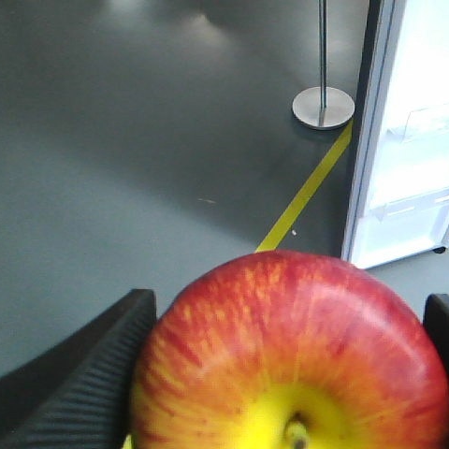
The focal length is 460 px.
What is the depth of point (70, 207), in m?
1.710
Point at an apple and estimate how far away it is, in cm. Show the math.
Pixel: (286, 350)
Edges: (143, 349), (434, 349)
Size in the image = 434 − 143 = 291 px
True size ≈ 6.1 cm
Distance = focal length × true size / size in the image = 460 × 6.1 / 291 = 9.6 cm
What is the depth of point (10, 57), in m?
2.345
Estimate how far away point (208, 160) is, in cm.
185.3
